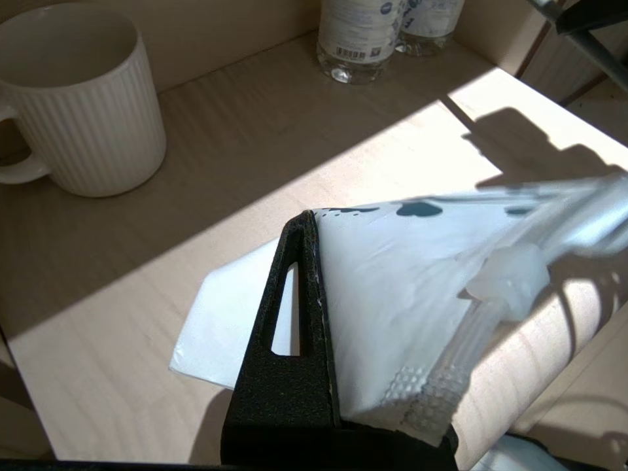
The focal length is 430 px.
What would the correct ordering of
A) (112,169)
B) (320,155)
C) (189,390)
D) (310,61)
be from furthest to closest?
(310,61) > (320,155) > (112,169) > (189,390)

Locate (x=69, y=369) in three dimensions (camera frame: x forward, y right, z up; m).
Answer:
(0.229, -0.139, -0.076)

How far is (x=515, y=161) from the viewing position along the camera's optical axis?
0.356 m

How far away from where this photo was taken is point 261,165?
329mm

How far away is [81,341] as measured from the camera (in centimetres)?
23.8

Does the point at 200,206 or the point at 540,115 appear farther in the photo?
the point at 540,115

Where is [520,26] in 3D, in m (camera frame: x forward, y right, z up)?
(0.396, 0.184, 0.187)

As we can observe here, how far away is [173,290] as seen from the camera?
0.860 ft

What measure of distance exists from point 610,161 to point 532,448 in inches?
21.81

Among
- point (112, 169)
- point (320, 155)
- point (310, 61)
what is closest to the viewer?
point (112, 169)

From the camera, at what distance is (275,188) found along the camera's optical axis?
0.317 metres

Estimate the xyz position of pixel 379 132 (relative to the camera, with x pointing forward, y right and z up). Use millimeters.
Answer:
(362, 54, 86)

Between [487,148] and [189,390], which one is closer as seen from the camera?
[189,390]

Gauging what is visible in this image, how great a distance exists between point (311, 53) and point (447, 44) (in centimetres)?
14.1

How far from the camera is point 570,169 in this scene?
1.172ft

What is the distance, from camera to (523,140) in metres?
0.371

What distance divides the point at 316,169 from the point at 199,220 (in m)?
0.099

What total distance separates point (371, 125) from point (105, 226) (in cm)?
22.7

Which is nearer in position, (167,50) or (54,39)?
(54,39)

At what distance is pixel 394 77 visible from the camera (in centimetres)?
40.7

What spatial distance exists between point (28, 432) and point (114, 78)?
20.4 cm

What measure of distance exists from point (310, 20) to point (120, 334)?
347 mm

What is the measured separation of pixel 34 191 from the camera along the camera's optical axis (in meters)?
0.293
